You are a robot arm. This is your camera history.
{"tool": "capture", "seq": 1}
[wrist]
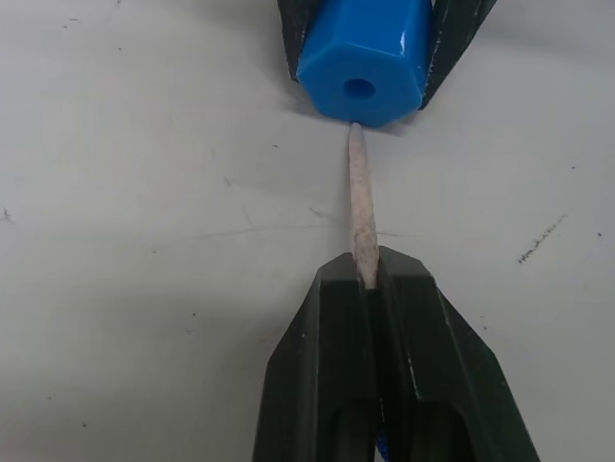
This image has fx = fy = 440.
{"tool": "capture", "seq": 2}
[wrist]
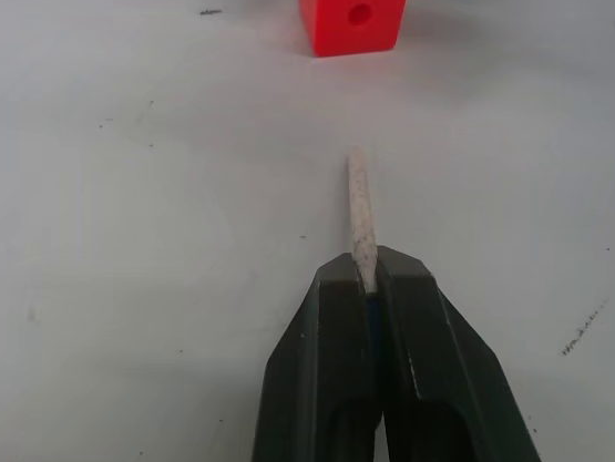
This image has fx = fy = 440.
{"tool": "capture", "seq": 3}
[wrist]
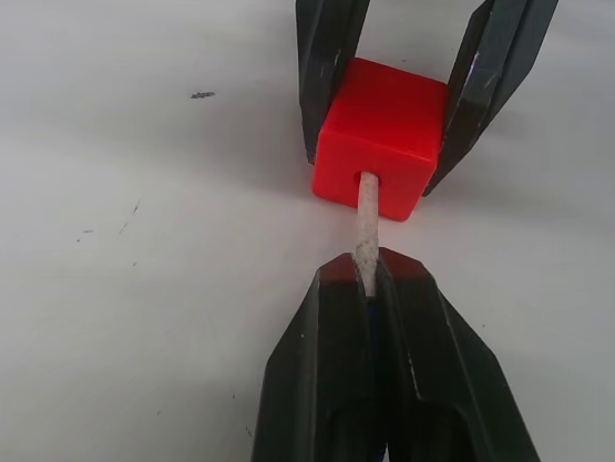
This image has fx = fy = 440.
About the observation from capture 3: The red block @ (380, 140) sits 101 millimeters from the camera.
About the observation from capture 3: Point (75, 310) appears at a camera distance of 102 millimeters.
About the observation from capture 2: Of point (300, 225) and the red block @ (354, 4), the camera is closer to point (300, 225).
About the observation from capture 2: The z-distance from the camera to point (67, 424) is 86 millimeters.
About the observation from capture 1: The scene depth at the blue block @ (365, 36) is 92 millimeters.
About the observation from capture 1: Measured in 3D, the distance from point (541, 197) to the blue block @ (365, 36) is 62 millimeters.
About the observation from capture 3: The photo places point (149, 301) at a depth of 104 millimeters.
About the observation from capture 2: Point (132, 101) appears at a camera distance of 130 millimeters.
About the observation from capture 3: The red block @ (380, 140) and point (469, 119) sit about 22 millimeters from each other.
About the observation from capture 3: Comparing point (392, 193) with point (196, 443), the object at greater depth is point (392, 193).
